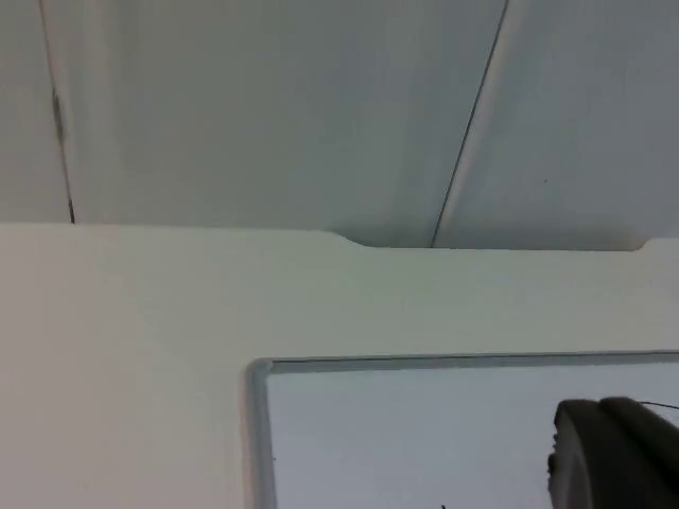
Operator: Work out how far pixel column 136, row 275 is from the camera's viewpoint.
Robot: 633 millimeters.
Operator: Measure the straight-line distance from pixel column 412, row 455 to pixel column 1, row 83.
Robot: 483 millimeters.
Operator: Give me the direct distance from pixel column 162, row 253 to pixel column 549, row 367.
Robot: 397 millimeters.
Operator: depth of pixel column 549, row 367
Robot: 620 millimeters.
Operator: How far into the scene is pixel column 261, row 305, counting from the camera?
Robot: 628 millimeters.
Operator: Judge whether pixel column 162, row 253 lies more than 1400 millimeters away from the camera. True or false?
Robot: False.
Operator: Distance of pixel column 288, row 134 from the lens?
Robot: 666 millimeters.
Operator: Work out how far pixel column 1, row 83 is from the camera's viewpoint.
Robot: 588 millimeters.
